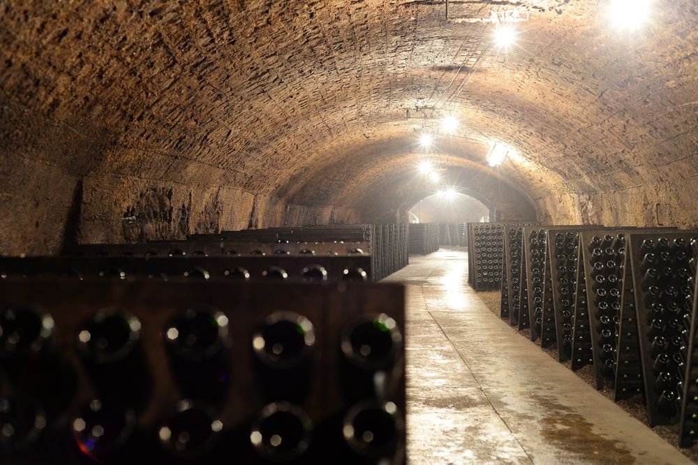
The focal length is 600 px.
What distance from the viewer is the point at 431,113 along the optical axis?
1070 cm

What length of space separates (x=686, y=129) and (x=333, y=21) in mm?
3942

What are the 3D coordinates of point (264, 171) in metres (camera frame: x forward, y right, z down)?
(10.66, -1.50, -1.09)

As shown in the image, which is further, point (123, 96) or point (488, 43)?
point (488, 43)

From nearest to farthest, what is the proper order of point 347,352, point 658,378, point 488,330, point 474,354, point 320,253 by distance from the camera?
point 347,352 → point 658,378 → point 320,253 → point 474,354 → point 488,330

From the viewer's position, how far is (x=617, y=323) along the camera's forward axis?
4684 mm

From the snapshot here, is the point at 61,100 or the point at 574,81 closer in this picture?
the point at 61,100

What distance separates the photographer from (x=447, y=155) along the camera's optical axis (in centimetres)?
1641

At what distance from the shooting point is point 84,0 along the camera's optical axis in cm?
344

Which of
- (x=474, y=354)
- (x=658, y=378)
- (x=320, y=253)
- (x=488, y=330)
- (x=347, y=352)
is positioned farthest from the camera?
(x=488, y=330)

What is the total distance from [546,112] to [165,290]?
775cm

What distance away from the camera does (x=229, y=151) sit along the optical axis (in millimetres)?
8383

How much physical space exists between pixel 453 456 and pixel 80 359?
2.47 metres

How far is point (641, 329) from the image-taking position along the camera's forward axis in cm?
401

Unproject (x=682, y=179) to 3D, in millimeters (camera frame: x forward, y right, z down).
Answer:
(7359, 4095, -656)

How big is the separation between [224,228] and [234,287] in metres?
8.41

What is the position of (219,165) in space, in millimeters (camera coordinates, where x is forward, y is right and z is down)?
(8555, -1849, -962)

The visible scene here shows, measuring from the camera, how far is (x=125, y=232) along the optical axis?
6688mm

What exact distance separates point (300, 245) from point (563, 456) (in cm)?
230

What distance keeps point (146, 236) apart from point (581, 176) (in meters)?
7.53

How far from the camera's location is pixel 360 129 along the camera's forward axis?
1141cm

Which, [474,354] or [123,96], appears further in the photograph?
[474,354]

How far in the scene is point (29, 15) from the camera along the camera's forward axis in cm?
333
